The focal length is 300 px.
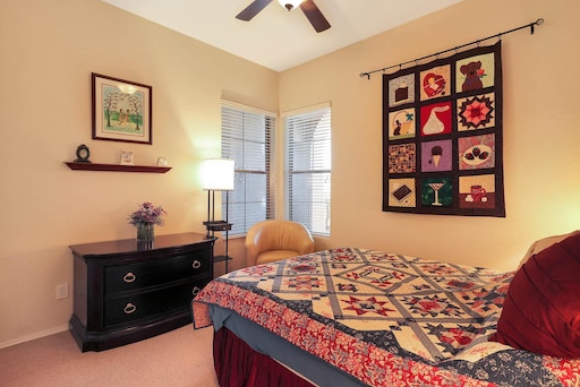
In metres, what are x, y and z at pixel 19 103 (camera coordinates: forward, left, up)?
(2.48, 2.07, 0.70)

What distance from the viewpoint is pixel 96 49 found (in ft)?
9.19

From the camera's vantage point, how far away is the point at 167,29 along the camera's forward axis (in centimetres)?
320

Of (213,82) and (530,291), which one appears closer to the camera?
(530,291)

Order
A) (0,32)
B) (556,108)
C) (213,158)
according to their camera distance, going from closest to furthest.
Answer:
(556,108)
(0,32)
(213,158)

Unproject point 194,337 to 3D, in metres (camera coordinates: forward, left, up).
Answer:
(2.57, 0.78, -1.20)

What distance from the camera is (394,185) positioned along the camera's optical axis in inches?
115

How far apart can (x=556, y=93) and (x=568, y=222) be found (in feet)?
3.14

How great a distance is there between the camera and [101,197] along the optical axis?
2836 mm

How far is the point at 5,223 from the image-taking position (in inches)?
96.1

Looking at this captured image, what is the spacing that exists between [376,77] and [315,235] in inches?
79.3

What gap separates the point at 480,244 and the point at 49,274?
11.8 ft

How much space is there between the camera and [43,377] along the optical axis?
6.79 ft

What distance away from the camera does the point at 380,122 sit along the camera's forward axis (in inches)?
121

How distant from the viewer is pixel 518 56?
217 centimetres

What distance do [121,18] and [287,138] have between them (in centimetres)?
219

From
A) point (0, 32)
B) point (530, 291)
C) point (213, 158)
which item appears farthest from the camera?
point (213, 158)

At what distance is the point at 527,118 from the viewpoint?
2.14 metres

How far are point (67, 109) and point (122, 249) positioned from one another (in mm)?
1290

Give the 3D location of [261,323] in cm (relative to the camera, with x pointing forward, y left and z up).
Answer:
(151, 14, -65)

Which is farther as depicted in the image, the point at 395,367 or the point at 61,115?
the point at 61,115

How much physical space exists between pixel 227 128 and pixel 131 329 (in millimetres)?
2369

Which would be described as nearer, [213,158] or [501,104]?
[501,104]
